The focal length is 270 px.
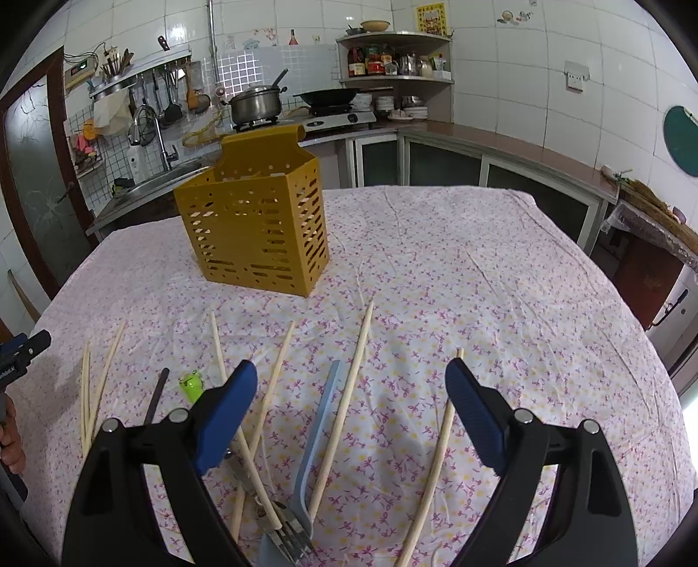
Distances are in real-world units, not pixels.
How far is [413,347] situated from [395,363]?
0.023 metres

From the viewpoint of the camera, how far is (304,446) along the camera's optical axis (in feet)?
0.537

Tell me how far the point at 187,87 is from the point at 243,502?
1636mm

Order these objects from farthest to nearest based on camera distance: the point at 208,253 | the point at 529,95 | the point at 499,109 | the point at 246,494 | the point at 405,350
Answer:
the point at 499,109
the point at 529,95
the point at 208,253
the point at 405,350
the point at 246,494

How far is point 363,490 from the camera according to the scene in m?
0.137

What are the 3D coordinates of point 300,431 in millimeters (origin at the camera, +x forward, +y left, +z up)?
(174, 36, -105)

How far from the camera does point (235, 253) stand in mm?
275

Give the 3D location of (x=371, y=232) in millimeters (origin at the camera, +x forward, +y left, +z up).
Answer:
(376, -31, 78)

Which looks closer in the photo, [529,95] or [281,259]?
[281,259]

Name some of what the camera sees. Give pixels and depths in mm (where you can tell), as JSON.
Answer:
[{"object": "fork", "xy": [292, 537]}, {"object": "chopstick", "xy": [354, 375], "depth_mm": 206}, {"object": "light blue spoon", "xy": [320, 415], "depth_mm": 182}, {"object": "green handle", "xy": [192, 384], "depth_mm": 191}, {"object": "yellow slotted utensil holder", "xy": [258, 227], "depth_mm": 244}]

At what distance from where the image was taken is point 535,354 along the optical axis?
0.654 ft

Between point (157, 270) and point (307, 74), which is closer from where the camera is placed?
point (157, 270)

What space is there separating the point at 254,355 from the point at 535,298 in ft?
0.978

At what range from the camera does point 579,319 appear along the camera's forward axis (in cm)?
21.8

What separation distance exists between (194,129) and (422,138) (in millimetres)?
1212

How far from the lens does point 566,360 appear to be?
0.186 metres

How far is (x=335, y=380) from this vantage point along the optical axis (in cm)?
20.5

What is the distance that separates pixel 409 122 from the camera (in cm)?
141.1
